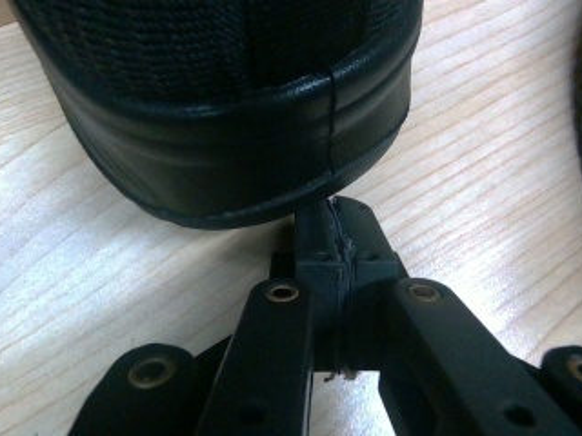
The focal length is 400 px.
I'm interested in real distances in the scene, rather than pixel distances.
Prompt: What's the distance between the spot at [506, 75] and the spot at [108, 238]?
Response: 14.1 cm

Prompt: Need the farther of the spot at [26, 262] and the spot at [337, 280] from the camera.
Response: the spot at [26, 262]

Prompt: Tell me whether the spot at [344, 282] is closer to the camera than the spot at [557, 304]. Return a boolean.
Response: true

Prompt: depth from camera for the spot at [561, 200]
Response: 12.5 cm

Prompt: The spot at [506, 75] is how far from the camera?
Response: 13.7 cm

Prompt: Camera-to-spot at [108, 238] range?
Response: 11.1 cm

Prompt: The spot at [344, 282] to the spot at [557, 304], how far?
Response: 7.9 cm

